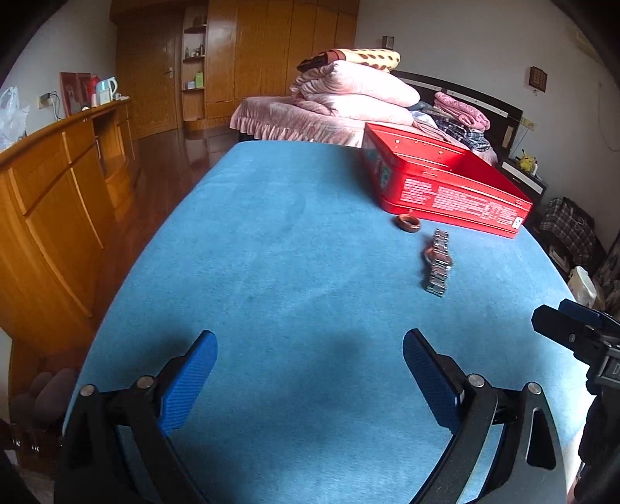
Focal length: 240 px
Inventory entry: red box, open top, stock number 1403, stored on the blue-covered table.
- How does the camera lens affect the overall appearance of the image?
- It produces wide-angle, curved distortion.
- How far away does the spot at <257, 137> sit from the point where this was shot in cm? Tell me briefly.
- The spot at <257, 137> sits 156.6 centimeters from the camera.
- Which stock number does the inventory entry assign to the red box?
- Stock number 1403.
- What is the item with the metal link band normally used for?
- Telling the time.
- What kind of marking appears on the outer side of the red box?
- The side of the red box bears printed text in a light colour.
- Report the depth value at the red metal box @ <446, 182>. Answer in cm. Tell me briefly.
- The depth of the red metal box @ <446, 182> is 23.1 centimeters.
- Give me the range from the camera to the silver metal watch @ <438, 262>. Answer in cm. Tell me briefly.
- Seen from the camera, the silver metal watch @ <438, 262> lies at a depth of 19.9 centimeters.
